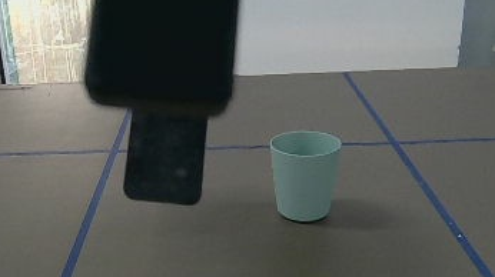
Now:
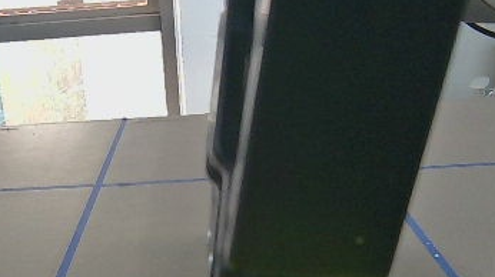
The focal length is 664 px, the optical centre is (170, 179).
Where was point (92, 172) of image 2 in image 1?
[109, 136]
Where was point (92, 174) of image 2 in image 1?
[109, 139]
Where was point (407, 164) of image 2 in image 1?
moved
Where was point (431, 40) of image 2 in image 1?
moved
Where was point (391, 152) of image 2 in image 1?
moved
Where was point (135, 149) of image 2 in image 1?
hidden
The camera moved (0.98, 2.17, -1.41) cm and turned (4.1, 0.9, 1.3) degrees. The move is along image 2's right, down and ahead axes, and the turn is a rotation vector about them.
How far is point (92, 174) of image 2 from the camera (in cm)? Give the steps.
Match in image 1: (109, 139)
Lens distortion: small
With the camera's turn undone = (109, 139) rotated by (-4.1, -0.9, -1.3) degrees = (98, 188)
Disparity in y = 188 - 174 = 14 px
Pixels from centre = 188 - 179 = 9 px
Depth = (focal length · move down - pixels from centre · move ahead) / disparity = (664 · 2.17 - 9 · (-1.41)) / 14 = (1440.88 - (-12.69)) / 14 = 1453.57 / 14 = 103.8 cm
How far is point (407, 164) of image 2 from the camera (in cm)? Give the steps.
Match in image 1: it moved, so can't triangulate
Depth by eye ≈ 10.4 cm
